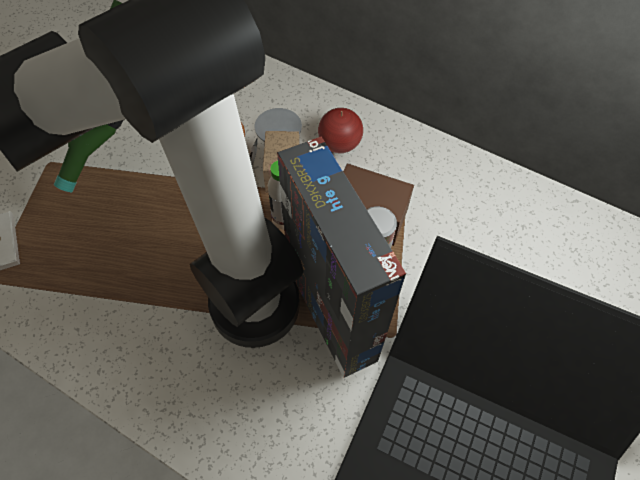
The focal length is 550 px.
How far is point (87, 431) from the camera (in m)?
1.34
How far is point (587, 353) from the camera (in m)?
0.69
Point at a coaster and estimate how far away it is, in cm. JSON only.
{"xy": [277, 122], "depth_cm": 104.4}
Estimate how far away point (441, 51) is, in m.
1.10
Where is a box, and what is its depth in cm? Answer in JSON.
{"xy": [338, 256], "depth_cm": 57.1}
